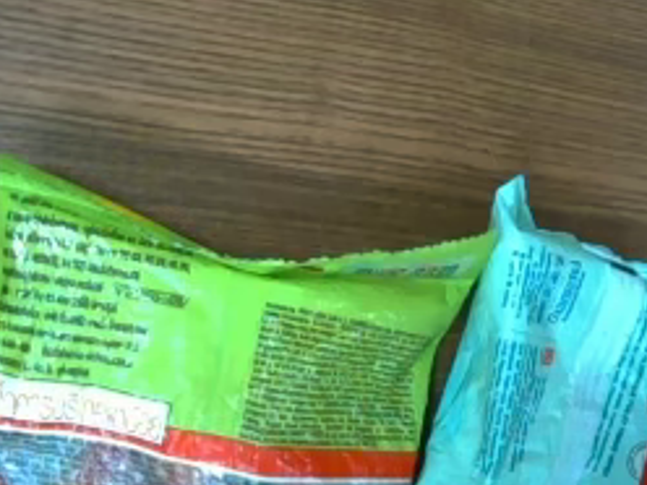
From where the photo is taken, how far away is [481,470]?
0.24 metres

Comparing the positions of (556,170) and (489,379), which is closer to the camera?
(489,379)

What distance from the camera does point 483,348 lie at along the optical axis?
24.3cm

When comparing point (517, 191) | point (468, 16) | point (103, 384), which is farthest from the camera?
point (468, 16)

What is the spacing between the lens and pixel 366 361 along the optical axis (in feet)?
0.80

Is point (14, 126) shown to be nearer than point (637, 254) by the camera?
Yes

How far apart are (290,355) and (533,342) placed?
71mm

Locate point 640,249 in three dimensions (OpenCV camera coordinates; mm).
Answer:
(111, 2, 292)

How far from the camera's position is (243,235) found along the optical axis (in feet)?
0.86

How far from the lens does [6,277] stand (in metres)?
0.23

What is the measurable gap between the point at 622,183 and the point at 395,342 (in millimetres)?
106

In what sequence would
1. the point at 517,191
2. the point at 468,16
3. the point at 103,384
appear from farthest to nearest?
the point at 468,16, the point at 517,191, the point at 103,384

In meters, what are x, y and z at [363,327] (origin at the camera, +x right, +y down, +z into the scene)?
(0.012, 0.024, 0.241)

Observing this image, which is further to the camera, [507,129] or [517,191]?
[507,129]

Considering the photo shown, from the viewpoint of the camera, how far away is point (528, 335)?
244 mm

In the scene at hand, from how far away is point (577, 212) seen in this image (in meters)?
0.29

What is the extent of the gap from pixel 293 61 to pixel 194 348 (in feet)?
0.31

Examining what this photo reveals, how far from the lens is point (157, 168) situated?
0.840 ft

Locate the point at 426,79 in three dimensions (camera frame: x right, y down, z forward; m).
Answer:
(0.034, -0.052, 0.273)

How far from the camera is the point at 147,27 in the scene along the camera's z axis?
0.26 m

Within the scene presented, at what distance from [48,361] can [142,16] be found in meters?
0.10

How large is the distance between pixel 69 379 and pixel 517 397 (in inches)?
4.95

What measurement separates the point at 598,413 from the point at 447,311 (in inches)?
2.20
